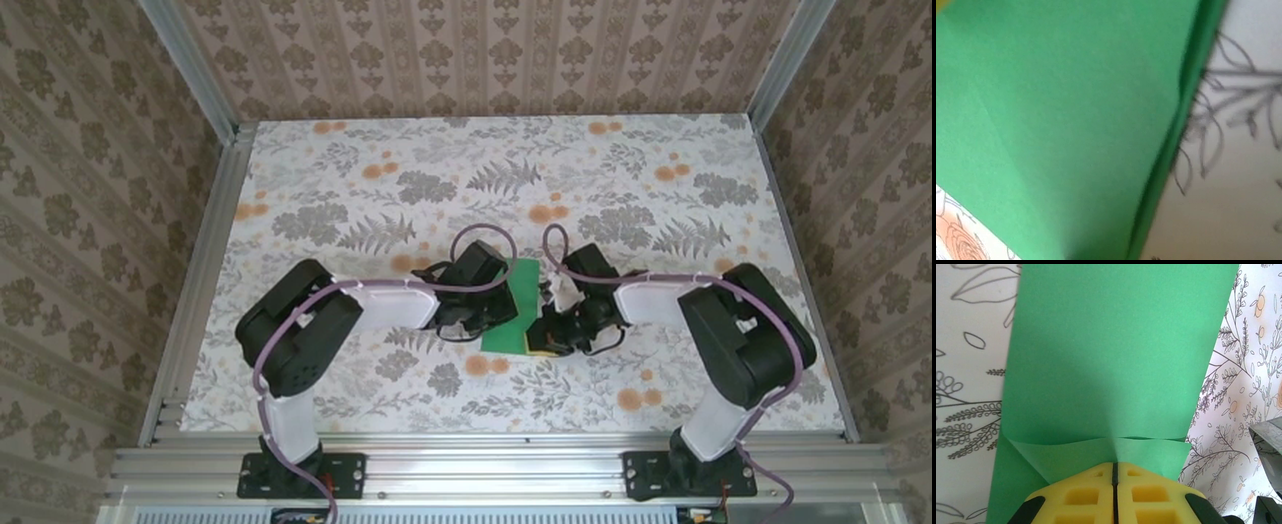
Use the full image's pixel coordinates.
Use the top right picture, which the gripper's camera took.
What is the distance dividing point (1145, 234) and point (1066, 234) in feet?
0.068

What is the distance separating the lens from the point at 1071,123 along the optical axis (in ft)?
0.233

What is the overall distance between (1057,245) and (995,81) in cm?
3.9

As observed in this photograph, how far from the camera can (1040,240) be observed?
0.092m

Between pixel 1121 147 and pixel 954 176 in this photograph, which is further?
pixel 954 176

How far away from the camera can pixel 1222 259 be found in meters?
0.063

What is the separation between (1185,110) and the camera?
5.7 centimetres

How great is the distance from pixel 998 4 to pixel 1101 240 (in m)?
0.049

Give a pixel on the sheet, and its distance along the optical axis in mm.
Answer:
(1070, 68), 66 mm

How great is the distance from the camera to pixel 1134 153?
0.212 ft

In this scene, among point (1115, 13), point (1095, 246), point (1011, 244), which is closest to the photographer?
point (1115, 13)

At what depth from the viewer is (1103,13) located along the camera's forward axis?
5.9 centimetres

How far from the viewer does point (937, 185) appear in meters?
0.123

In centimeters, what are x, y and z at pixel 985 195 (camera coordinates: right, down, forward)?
(-3.3, 1.7, 10.2)

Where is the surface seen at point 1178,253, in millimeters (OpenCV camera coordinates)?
(11, 21, 68)

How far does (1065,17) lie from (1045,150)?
2.8 cm

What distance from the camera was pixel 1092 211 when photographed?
76mm

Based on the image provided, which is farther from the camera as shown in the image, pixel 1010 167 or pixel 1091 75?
pixel 1010 167
